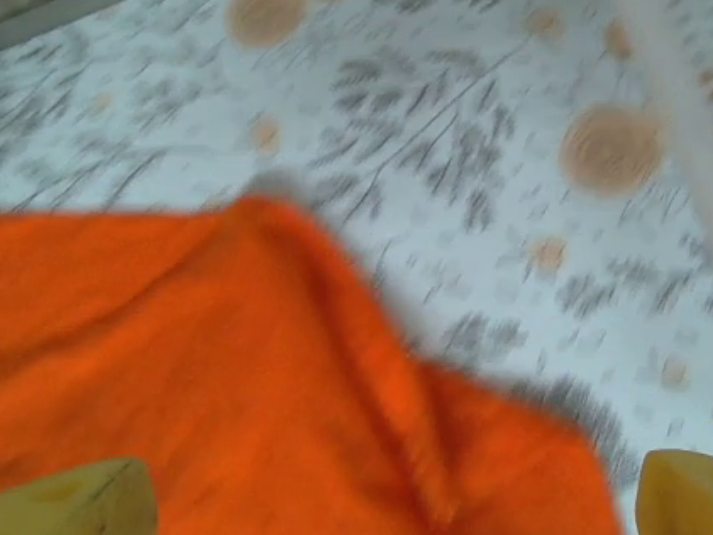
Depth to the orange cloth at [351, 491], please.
0.244 m

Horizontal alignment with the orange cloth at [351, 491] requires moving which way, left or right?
left

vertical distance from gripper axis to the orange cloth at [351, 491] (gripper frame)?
0.118 m down

